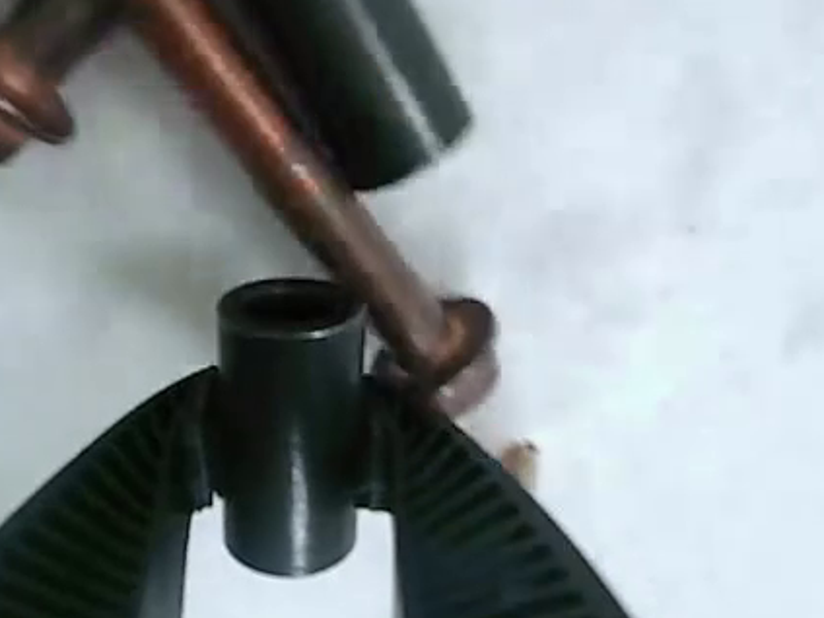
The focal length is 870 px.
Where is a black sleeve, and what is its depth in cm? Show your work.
Pixel: (290, 422)
Edges: (271, 573), (297, 279)
Size in pixels = sqrt((297 - 271)^2 + (573 - 279)^2) = 295 px
Real size: about 4.1 cm
Depth = focal length * real size / size in pixels = 870 * 4.1 / 295 = 12.1 cm
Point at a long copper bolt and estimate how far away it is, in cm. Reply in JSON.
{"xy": [298, 187], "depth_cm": 11.3}
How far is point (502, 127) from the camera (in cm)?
12.3
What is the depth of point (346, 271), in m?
0.120
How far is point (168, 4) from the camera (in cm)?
10.4
